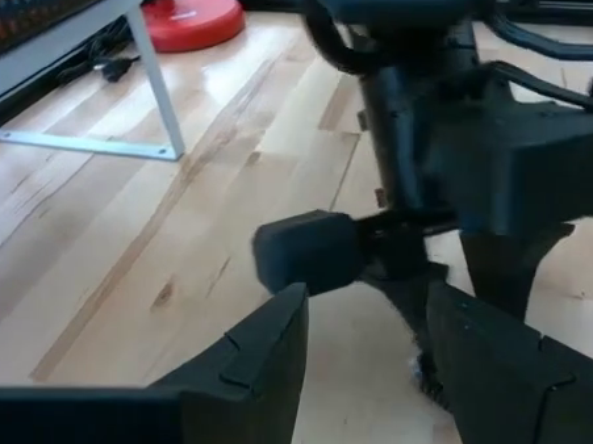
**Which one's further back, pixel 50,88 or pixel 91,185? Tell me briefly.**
I think pixel 50,88.

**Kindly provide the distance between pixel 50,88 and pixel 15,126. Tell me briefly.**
About 7.7 cm, straight-line.

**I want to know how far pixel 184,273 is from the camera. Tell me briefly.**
28.7 cm.

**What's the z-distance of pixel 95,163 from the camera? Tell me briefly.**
Somewhere near 39.2 cm.

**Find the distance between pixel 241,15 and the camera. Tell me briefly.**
It's 58.4 cm away.

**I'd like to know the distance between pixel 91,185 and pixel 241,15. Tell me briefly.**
The distance is about 34.5 cm.

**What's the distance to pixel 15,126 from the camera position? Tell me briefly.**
It's about 45.5 cm away.

